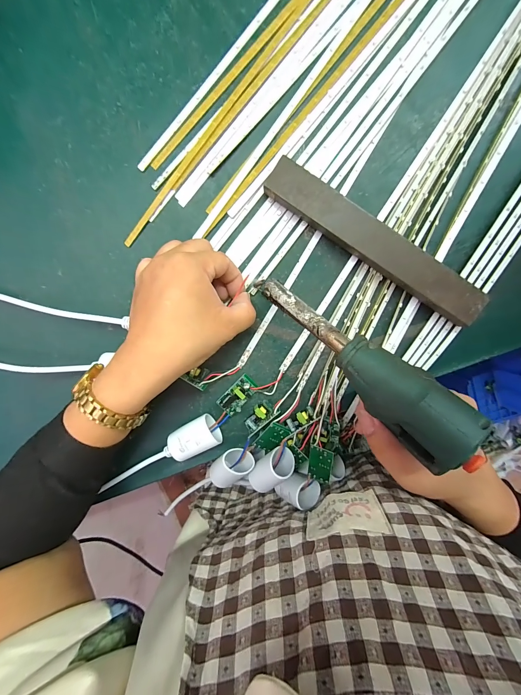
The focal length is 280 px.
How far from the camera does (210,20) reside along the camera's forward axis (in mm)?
225

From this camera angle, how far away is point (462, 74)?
0.740ft

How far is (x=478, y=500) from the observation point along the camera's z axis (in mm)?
213

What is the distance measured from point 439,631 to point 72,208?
396 millimetres

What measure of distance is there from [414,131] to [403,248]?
103mm

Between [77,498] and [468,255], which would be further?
[468,255]

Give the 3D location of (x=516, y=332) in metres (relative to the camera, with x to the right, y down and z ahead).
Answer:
(0.237, -0.014, 0.256)

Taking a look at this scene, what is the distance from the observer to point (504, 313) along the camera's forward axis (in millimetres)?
250

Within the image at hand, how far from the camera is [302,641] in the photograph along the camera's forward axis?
155mm

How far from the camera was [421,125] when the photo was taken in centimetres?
23.2

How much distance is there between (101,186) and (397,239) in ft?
0.838

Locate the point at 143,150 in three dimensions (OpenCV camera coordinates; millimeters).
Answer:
(-100, -169, 237)

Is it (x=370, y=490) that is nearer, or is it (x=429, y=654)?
(x=429, y=654)

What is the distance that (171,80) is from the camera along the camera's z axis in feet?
0.759

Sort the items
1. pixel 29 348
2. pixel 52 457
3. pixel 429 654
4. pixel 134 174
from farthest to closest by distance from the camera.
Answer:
1. pixel 29 348
2. pixel 134 174
3. pixel 52 457
4. pixel 429 654

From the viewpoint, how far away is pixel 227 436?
27.2 centimetres

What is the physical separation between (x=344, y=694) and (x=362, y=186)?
12.82 inches

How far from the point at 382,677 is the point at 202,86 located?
40.3cm

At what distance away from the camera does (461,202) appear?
236mm

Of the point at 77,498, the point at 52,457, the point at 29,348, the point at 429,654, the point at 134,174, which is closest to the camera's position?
the point at 429,654

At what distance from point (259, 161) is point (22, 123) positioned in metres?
0.206

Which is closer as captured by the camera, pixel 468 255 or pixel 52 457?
pixel 52 457

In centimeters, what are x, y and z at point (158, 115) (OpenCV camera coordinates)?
(-8.6, -19.6, 23.3)
